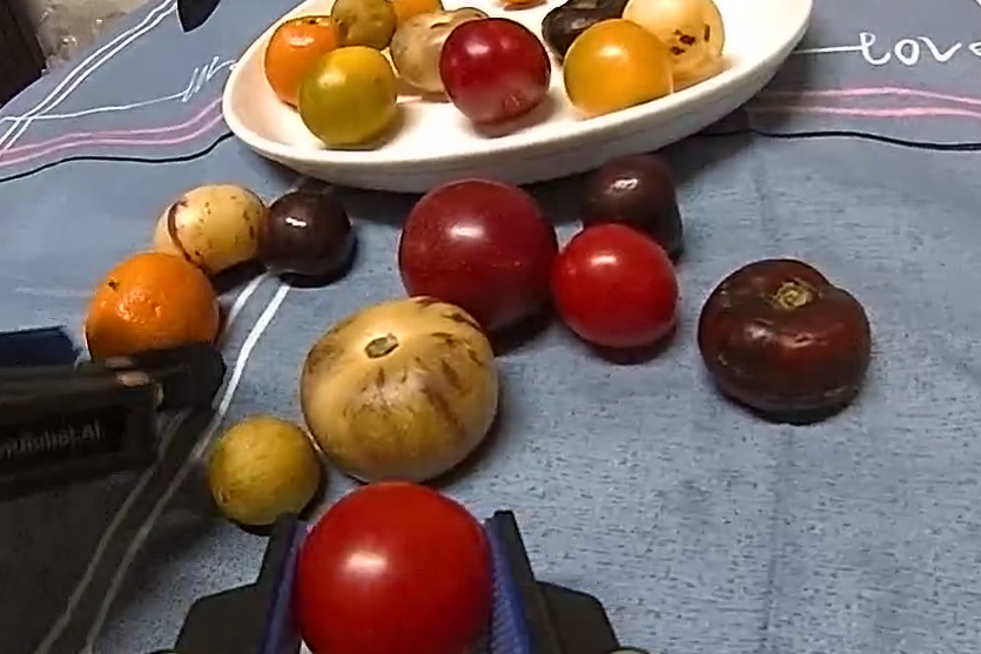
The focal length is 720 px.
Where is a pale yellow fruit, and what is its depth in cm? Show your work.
Position in the image: (262, 467)
Endpoints: (209, 490), (317, 449)
Apparent size = sqrt((317 - 209)^2 + (490 - 449)^2) = 116 px
True size ≈ 2.7 cm
Depth = focal length * true size / apparent size = 720 * 2.7 / 116 = 16.8 cm
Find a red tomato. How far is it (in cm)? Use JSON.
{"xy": [392, 590], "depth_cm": 10.0}
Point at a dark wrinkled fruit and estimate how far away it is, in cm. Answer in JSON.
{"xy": [633, 191], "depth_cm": 17.8}
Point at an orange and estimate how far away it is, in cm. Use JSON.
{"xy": [158, 298], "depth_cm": 20.5}
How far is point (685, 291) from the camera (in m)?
0.182
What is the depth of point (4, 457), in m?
0.117
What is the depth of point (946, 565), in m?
0.107
